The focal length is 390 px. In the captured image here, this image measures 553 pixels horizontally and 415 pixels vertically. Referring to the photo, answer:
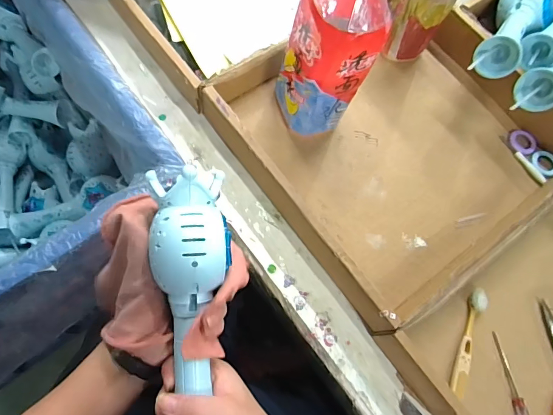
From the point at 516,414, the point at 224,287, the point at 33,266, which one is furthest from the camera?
the point at 516,414

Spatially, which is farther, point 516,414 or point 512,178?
point 512,178

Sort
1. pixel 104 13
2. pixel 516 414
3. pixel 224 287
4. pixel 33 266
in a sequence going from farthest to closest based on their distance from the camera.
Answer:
pixel 104 13, pixel 516 414, pixel 33 266, pixel 224 287

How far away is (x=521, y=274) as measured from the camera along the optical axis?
0.502m

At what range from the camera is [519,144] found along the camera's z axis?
57.3 cm

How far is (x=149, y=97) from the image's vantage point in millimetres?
504

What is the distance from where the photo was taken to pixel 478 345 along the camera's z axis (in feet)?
1.478

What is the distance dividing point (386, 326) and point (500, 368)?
0.157 metres

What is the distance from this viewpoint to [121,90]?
0.469 meters

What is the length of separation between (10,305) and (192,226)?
27.1 cm

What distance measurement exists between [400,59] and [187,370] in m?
0.505

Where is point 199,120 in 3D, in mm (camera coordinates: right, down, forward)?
(-103, -112, 506)

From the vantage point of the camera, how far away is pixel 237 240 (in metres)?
0.457

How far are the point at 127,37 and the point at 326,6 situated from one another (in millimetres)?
300

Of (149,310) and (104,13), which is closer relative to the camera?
(149,310)

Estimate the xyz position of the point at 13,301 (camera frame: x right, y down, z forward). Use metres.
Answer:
(-0.288, 0.103, 0.388)

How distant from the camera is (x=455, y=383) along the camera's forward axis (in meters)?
0.428

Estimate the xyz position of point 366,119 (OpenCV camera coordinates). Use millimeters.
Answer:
(119, -117, 546)

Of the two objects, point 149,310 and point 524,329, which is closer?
point 149,310

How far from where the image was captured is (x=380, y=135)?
54.0 cm

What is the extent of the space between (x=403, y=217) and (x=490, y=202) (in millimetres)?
129

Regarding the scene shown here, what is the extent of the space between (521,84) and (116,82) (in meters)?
0.502

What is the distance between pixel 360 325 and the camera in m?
0.447
